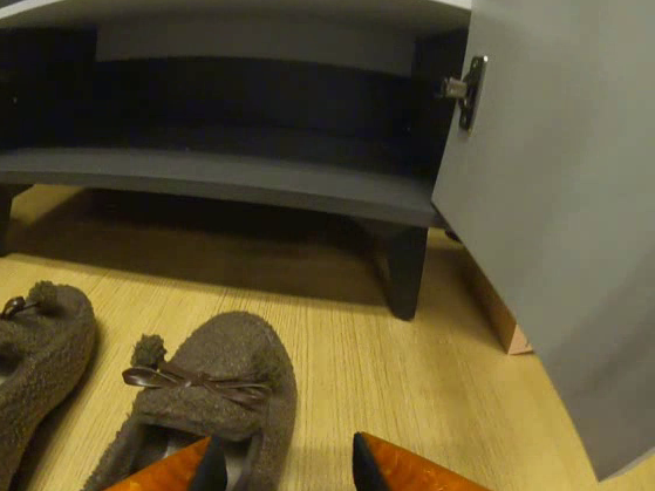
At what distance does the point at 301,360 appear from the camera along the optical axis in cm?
29.5

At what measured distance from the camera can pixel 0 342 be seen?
149 mm

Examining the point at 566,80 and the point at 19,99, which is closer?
the point at 566,80

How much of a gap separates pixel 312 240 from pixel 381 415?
10.99 inches

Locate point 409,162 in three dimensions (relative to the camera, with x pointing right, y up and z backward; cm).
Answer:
(10.1, 11.4, -43.7)

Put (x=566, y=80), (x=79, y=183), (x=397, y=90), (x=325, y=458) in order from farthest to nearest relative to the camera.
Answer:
(x=397, y=90), (x=79, y=183), (x=325, y=458), (x=566, y=80)

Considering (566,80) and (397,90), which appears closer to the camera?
(566,80)

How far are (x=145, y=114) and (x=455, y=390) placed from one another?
58.1 centimetres

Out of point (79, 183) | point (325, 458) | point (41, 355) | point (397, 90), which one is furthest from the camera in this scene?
point (397, 90)

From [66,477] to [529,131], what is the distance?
36.0 cm

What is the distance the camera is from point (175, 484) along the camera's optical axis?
9.0 centimetres

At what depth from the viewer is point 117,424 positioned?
0.643 feet

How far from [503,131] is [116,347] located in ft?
1.09

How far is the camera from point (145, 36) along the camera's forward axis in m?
0.44

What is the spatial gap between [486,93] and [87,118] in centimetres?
56.7

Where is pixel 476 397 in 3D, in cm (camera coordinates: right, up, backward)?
(13.3, -14.5, -28.1)

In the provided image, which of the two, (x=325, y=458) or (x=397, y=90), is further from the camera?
(x=397, y=90)

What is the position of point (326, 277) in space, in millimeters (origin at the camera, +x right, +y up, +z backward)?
(-1, -40, -412)

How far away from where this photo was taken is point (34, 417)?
0.15 meters

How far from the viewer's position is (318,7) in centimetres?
32.5

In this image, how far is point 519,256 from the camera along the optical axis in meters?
0.18

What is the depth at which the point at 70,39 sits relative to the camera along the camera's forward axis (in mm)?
369

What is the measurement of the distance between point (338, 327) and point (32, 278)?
1.079ft
